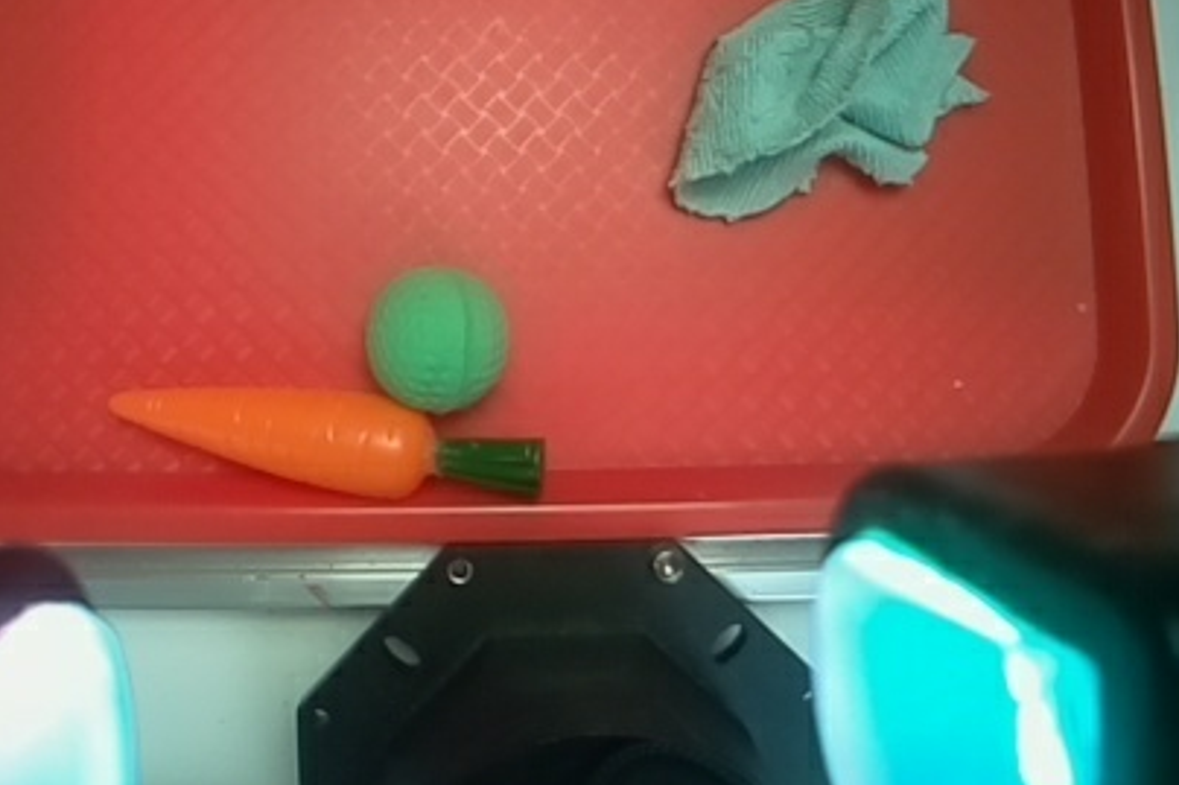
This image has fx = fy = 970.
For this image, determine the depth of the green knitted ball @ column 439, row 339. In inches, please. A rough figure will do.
10in.

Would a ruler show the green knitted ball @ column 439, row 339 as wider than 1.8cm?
Yes.

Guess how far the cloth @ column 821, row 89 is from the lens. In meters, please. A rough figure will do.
0.28m.

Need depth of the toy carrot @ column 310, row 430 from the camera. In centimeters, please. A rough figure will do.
27cm.

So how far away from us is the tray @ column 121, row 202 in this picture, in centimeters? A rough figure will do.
29cm.

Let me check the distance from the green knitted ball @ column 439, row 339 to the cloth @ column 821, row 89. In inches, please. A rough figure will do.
5in.

